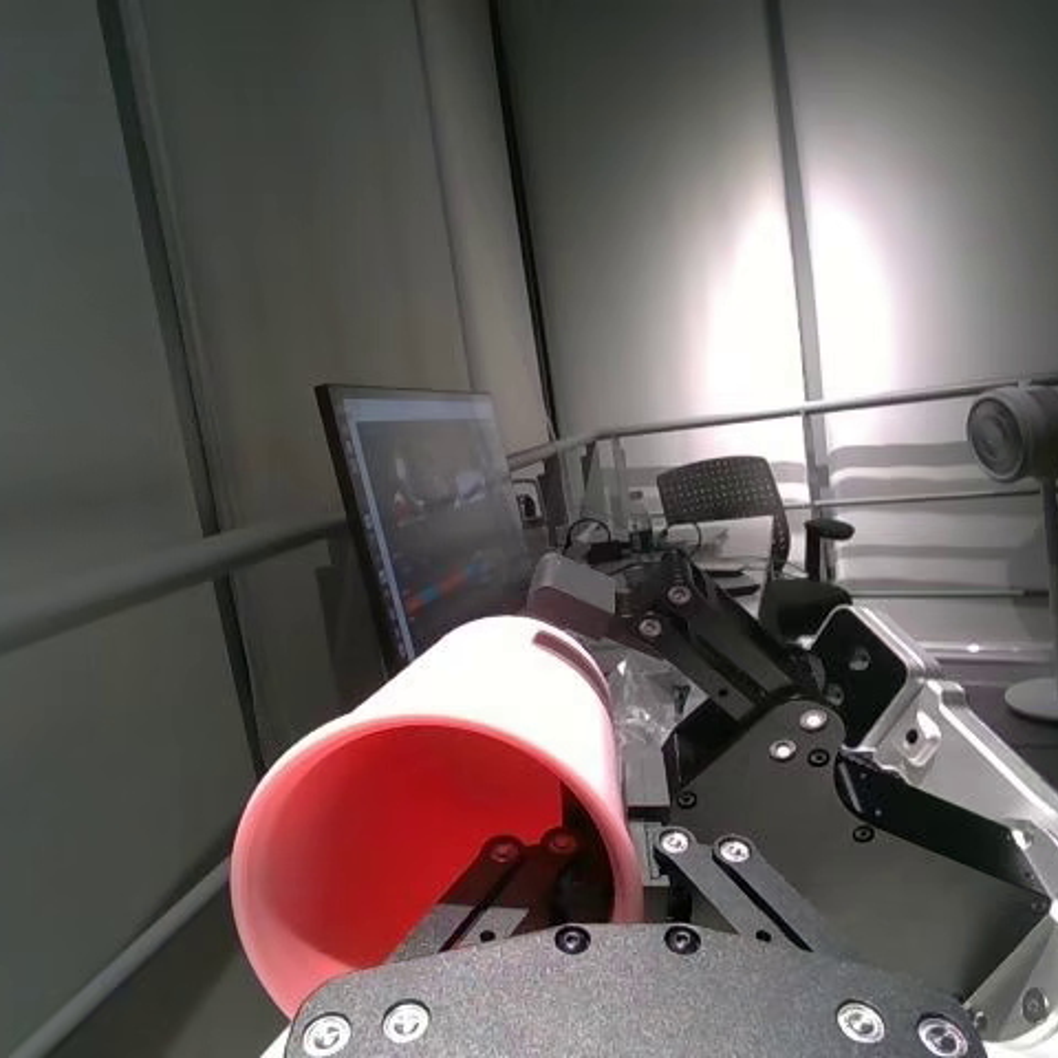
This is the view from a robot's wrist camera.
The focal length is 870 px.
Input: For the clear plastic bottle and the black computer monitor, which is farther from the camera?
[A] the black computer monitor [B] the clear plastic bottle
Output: B
